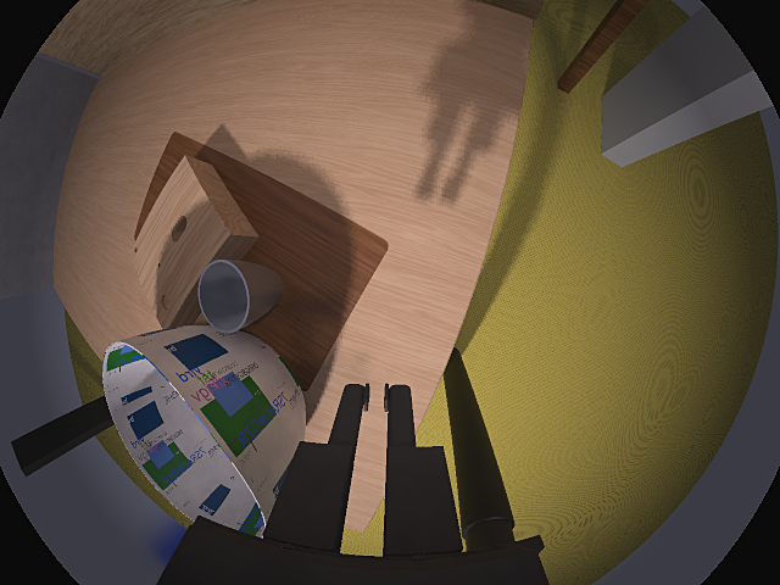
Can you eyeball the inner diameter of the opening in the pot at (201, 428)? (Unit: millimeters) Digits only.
240
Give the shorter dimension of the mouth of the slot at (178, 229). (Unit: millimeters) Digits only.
20
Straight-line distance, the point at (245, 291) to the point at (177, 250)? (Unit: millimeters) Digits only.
106
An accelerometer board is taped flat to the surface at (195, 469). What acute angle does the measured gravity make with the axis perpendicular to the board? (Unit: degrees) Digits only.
84
